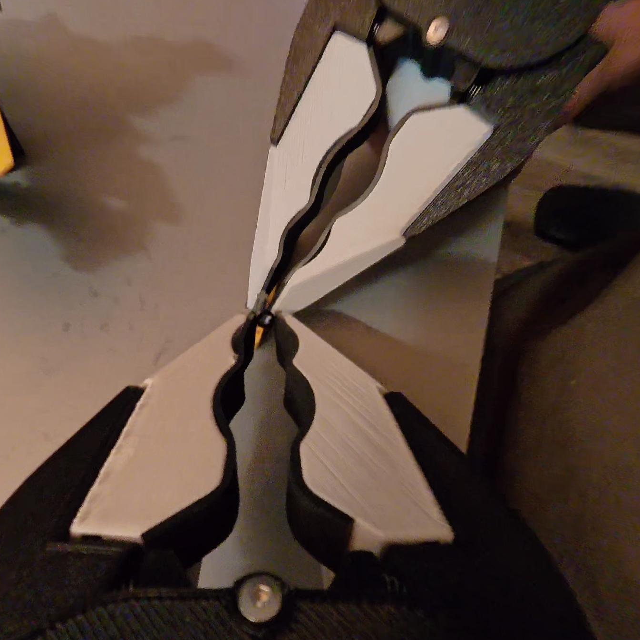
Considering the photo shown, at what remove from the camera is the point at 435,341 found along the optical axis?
0.200 meters

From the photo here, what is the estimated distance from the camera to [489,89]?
13.9cm

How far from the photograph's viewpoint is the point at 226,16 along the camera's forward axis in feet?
0.961

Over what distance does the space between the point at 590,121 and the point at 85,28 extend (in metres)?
0.324

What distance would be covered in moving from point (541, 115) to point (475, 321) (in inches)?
3.89

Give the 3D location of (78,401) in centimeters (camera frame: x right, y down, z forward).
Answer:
(-10.2, 3.5, 14.6)

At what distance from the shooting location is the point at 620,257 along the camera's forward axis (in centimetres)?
21.9

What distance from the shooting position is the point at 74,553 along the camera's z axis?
0.052 metres

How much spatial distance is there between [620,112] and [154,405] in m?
0.297

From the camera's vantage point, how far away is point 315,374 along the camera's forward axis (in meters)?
0.101

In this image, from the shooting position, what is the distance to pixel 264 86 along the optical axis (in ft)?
0.872

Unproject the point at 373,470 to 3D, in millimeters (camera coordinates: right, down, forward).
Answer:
(10, 30, 75)

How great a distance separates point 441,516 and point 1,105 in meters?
0.298

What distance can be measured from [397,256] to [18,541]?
202 mm

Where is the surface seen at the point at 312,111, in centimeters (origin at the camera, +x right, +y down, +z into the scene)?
(-0.4, -7.4, 14.8)

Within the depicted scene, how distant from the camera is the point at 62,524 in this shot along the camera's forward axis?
56mm

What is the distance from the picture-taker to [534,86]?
0.136m
